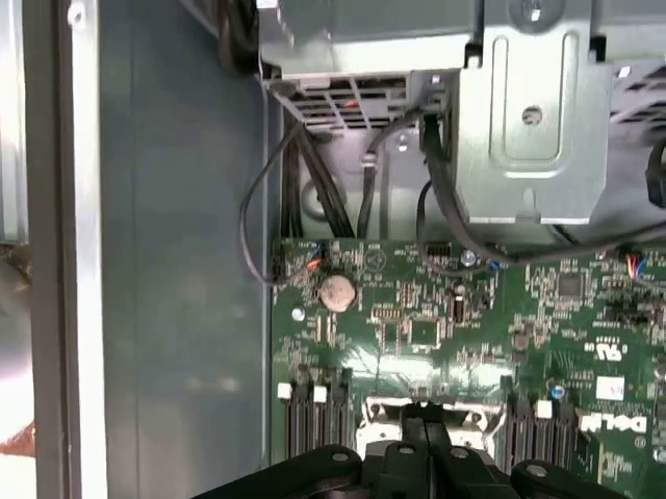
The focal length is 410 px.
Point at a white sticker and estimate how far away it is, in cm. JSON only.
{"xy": [609, 385], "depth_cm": 21.2}
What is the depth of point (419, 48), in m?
0.144
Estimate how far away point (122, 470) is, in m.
0.120
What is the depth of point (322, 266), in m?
0.236
